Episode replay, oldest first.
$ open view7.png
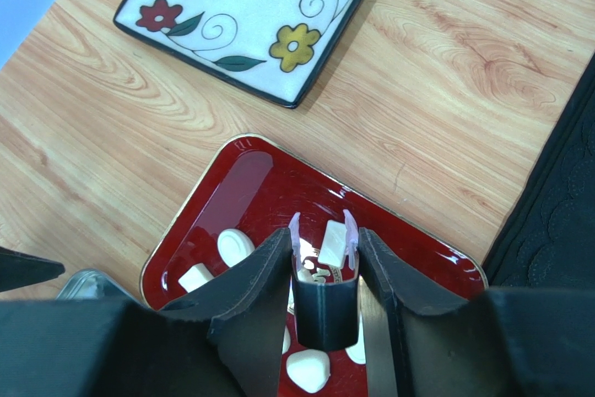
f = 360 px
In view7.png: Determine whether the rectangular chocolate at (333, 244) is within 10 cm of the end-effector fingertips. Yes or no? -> No.
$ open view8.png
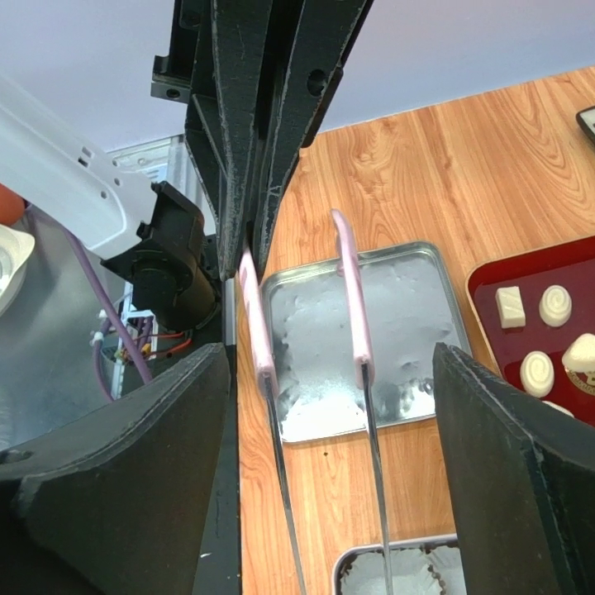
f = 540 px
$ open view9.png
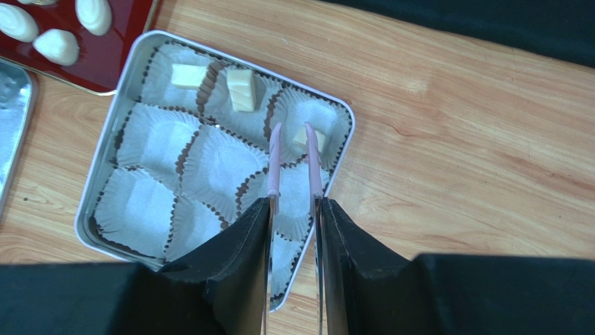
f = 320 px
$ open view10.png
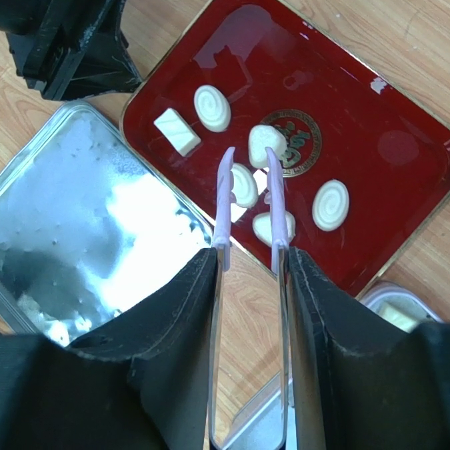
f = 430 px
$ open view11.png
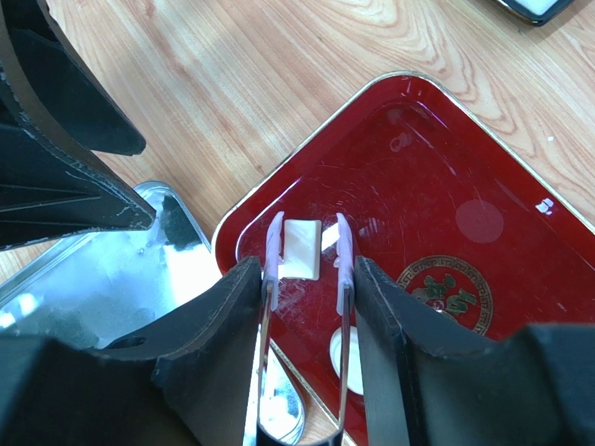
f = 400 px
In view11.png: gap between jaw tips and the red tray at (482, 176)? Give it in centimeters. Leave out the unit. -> 13.7
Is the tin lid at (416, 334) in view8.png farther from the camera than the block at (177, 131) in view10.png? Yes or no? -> Yes.
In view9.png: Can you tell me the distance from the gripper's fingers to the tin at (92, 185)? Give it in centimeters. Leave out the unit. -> 19.3
